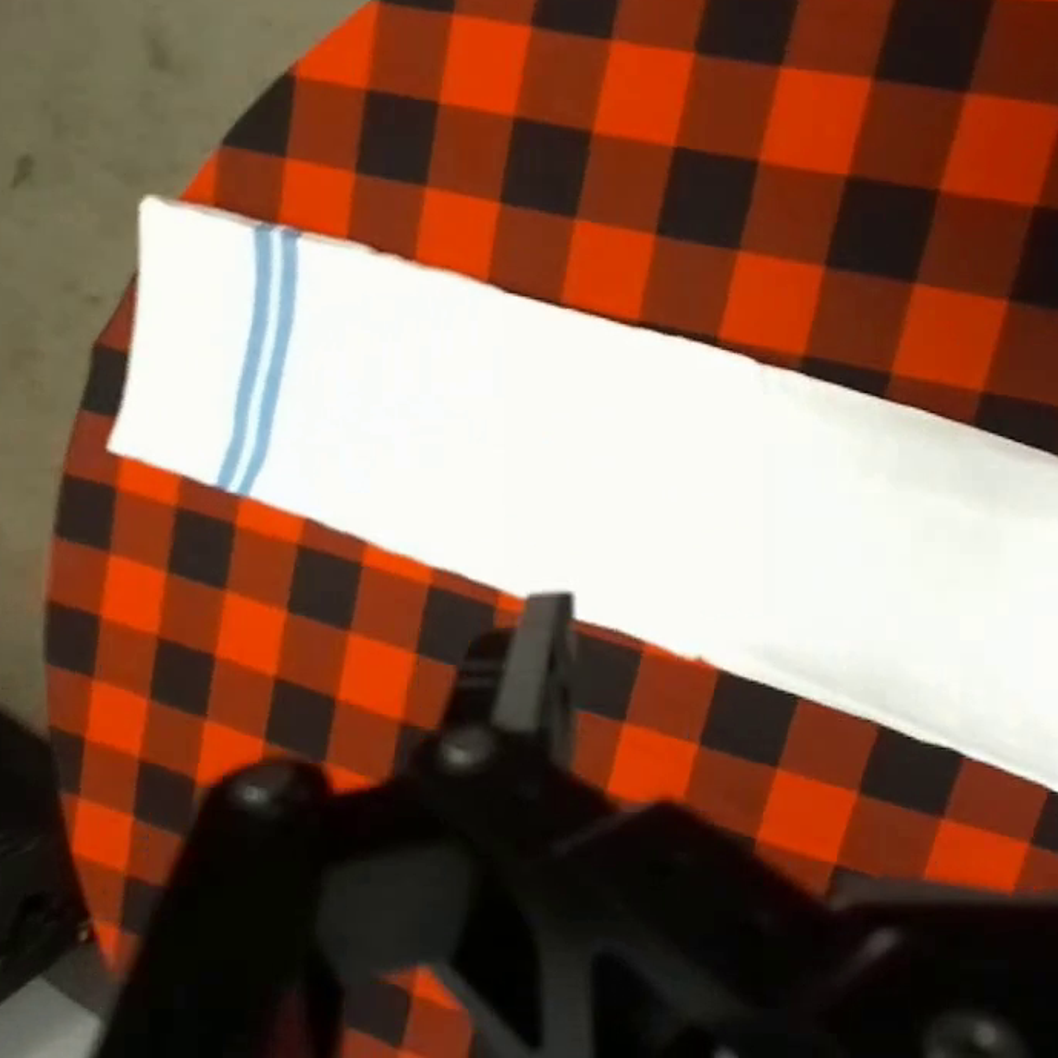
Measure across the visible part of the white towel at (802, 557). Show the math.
Real span ≈ 14.7 cm
Edges: (759, 679), (861, 396)
Span in the image = √((861 − 759)² + (679 − 396)²) = 301 px
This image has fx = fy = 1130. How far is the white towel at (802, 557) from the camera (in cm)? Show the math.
Distance = focal length × real span ÷ span in the image = 1130 × 14.7 ÷ 301 = 55.2 cm
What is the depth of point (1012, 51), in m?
0.472
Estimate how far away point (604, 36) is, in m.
0.525
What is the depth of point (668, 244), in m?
0.531
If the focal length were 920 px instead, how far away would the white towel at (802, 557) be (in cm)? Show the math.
Distance = focal length × real span ÷ span in the image = 920 × 14.7 ÷ 301 = 44.9 cm
